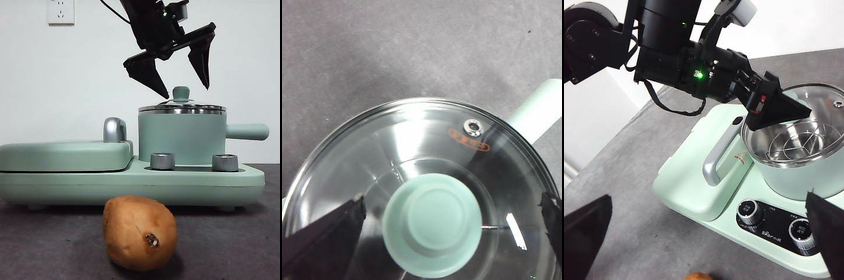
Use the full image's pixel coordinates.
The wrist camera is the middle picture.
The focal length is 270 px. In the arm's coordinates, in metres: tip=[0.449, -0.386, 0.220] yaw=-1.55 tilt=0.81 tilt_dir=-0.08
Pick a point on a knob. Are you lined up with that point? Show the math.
Knob: pixel (432, 223)
Spot straight below the gripper: (455, 203)
Offset right in the image ≈ -0.010 m
Offset up in the image ≈ -0.009 m
Image right, in the arm's axes = (cos(yaw), sin(yaw)) = (cos(-1.55), sin(-1.55)) = (0.021, -1.000)
Image up, in the arm's axes = (-sin(yaw), cos(yaw)) = (1.000, 0.021)
Move = offset right * image right + offset up * image up = -0.010 * (0.021, -1.000) + (-0.009) * (1.000, 0.021) = (-0.009, 0.010) m
Goal = tip + move = (0.449, -0.386) + (-0.009, 0.010) = (0.440, -0.376) m
Distance to move = sqrt((-0.009)^2 + 0.010^2) = 0.013 m
Lined up (within 0.02 m)? 0.013 < 0.02, so yes
